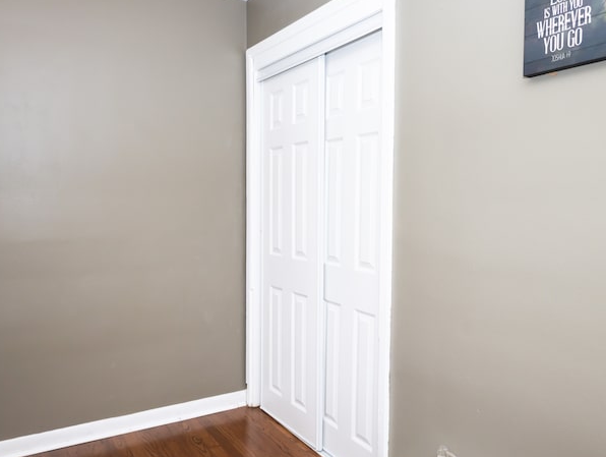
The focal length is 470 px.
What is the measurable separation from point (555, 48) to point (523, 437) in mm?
1153

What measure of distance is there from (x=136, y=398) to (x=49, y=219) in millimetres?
1157

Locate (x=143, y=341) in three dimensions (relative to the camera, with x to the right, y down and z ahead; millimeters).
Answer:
(-952, 675, 2793)

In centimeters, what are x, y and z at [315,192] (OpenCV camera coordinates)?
(7, -19, 246)

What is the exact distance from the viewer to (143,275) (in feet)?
9.11

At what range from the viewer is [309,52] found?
245cm

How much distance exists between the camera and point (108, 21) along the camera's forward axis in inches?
103

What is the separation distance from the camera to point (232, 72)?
301cm

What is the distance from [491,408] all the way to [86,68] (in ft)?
8.36

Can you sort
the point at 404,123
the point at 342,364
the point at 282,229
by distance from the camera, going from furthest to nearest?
the point at 282,229 > the point at 342,364 > the point at 404,123

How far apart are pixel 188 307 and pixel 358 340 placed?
3.94ft

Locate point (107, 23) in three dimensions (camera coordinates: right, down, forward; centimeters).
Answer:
(-110, -115, 260)

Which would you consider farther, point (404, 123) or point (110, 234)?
point (110, 234)

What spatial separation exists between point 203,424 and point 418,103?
2.22m

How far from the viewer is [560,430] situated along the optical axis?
1.35m

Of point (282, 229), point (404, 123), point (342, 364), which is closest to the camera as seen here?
point (404, 123)

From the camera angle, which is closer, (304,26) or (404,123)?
(404,123)

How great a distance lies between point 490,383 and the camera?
5.10 feet

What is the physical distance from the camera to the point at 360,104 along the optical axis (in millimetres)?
2177

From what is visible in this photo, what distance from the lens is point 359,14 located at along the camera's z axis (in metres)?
2.06

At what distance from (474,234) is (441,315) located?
0.33m

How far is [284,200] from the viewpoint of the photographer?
9.07ft

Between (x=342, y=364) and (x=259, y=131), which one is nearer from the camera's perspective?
(x=342, y=364)
